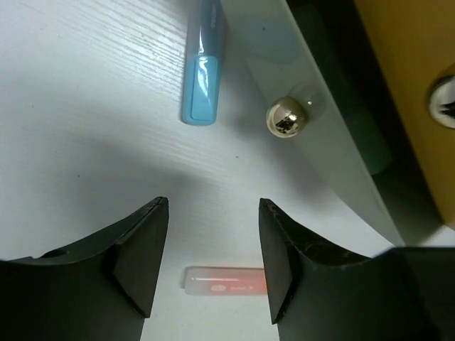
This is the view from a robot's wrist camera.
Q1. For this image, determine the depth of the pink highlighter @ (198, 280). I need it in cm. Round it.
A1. 23 cm.

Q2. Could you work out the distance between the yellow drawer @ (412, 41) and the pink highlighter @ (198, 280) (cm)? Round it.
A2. 21 cm.

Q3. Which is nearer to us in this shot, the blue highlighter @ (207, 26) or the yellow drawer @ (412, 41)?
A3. The yellow drawer.

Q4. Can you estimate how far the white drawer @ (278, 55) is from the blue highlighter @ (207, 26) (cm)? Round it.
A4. 7 cm.

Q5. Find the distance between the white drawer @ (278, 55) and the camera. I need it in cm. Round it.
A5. 13 cm.

